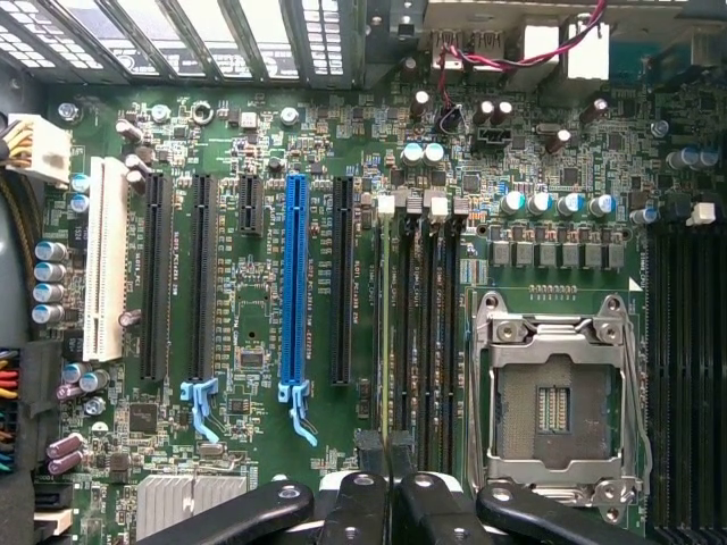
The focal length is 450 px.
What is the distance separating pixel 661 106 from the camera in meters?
0.208

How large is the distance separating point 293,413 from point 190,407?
0.050 m

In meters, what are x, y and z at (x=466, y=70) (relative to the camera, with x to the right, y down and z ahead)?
(0.045, -0.090, 0.193)

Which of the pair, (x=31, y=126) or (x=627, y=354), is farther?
(x=627, y=354)

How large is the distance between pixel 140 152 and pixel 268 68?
0.228 ft

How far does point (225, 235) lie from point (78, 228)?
0.216 feet

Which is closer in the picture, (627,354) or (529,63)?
(529,63)

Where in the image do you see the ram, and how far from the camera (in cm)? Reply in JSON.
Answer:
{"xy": [386, 329], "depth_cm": 19.7}

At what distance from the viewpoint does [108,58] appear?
18.3 centimetres

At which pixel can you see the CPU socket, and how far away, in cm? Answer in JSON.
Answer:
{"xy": [557, 397], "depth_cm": 19.9}

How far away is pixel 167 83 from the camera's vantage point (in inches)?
7.95

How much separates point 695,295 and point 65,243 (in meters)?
0.288

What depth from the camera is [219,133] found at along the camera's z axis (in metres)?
0.204

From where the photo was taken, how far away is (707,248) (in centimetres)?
20.2

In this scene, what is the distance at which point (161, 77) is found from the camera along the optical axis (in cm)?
19.8

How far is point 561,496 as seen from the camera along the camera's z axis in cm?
19.6

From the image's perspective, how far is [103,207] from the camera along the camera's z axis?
18.9cm

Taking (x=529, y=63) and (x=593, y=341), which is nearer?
(x=529, y=63)

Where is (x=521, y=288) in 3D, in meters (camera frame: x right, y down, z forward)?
(0.072, 0.005, 0.203)
